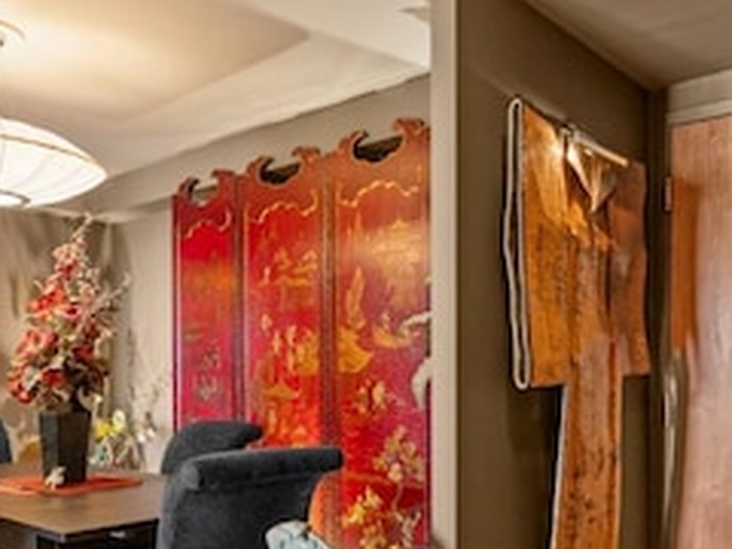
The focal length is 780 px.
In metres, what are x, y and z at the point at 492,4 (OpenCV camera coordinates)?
(0.35, -0.70, 2.21)

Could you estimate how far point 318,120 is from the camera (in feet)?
13.1

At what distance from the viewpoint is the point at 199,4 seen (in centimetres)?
288

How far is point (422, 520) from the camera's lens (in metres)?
3.08

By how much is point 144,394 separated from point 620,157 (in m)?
3.36

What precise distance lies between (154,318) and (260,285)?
4.13 ft

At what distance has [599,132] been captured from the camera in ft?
8.77

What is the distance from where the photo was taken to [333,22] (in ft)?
9.43

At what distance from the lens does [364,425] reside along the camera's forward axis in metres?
3.37

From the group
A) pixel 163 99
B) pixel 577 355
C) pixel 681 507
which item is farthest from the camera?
pixel 163 99

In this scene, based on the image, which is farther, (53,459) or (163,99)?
(163,99)

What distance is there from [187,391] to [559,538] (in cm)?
272

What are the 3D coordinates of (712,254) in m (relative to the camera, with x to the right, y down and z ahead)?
(1.22, -0.05, 2.73)

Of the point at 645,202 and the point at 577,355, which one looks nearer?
the point at 577,355

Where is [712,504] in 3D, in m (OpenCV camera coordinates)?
(1.23, 0.83, 2.63)

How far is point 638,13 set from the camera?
7.87 ft

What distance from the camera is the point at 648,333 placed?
9.25ft

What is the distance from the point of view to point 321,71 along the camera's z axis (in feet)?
11.5

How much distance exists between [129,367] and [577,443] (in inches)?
139

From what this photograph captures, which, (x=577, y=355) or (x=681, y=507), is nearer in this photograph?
(x=577, y=355)

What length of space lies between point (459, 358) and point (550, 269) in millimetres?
405

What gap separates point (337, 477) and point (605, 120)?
1887mm

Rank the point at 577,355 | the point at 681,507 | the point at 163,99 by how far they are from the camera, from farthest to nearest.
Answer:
the point at 163,99
the point at 681,507
the point at 577,355
